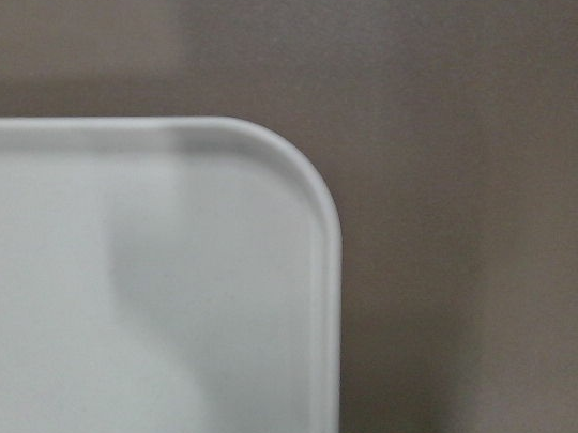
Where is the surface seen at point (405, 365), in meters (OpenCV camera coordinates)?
(0.040, 0.051, 0.170)

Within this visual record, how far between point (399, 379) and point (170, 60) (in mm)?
132

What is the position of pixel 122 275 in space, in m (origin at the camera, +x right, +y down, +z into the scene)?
(-0.056, 0.020, 0.168)

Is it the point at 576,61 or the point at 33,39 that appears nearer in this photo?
the point at 576,61

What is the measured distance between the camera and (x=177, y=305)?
167mm

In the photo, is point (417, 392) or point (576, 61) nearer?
point (576, 61)

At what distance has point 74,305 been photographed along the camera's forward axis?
0.558 ft

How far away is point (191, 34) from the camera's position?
15.9 centimetres

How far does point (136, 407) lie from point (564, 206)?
0.511ft

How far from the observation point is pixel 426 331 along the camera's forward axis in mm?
167

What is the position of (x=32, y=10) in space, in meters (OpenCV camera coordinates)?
(-0.087, -0.070, 0.165)

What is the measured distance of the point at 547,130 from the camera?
15.1cm

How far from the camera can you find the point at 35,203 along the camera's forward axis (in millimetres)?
169

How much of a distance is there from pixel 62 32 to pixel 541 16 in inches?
6.00

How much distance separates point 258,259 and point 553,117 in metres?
0.102

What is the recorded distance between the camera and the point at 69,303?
0.170 m

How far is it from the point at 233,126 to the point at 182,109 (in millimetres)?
20

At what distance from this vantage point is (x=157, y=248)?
16.6 cm

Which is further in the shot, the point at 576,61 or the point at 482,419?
the point at 482,419

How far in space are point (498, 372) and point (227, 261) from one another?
0.098 m

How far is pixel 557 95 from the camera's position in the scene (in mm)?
149
